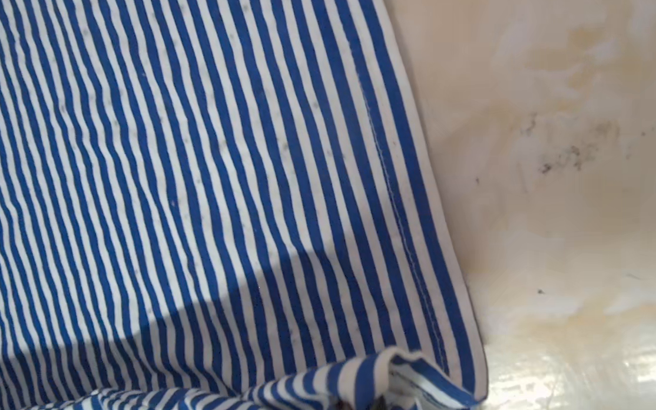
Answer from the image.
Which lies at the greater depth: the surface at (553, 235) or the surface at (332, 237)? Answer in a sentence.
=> The surface at (332, 237) is the more distant one.
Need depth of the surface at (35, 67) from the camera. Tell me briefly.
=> 21.3 cm or so.
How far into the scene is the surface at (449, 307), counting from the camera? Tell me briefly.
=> 14.4 cm, roughly.
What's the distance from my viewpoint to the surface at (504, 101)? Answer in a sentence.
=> It's about 13.2 cm away.
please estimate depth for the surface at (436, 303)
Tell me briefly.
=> Roughly 14.6 cm from the viewpoint.
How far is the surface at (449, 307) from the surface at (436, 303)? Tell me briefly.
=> About 0.5 cm.
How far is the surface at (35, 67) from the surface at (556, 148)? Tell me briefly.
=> roughly 24.6 cm
